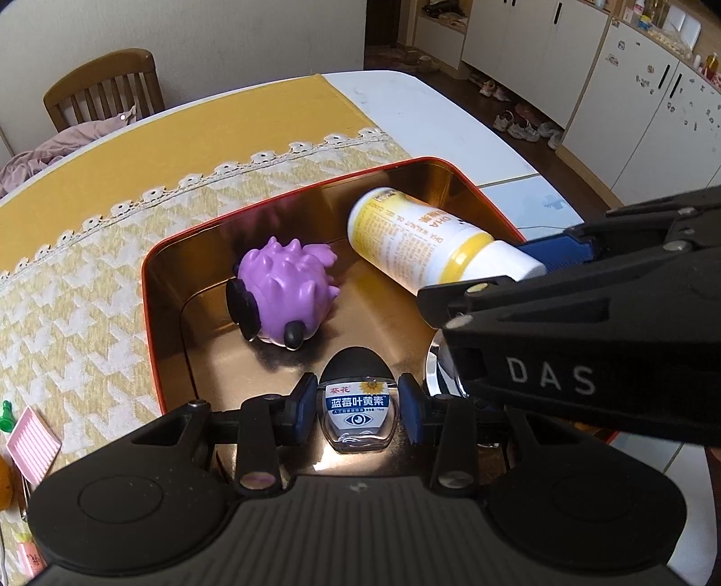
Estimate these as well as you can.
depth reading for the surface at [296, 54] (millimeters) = 888
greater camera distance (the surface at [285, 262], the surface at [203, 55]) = surface at [203, 55]
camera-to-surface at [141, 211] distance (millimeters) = 241
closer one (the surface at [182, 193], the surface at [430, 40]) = surface at [182, 193]
